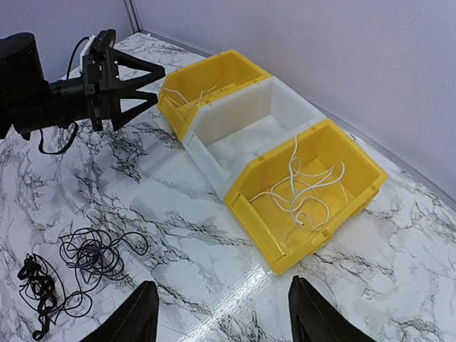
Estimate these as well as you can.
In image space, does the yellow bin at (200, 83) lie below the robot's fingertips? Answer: No.
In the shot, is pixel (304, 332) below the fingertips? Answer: Yes.
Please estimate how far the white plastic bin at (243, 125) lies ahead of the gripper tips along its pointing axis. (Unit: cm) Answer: About 34.3 centimetres.
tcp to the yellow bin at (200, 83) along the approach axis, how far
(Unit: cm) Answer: About 41.8 centimetres.
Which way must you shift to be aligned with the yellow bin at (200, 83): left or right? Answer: Left.
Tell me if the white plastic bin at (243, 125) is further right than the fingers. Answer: Yes.
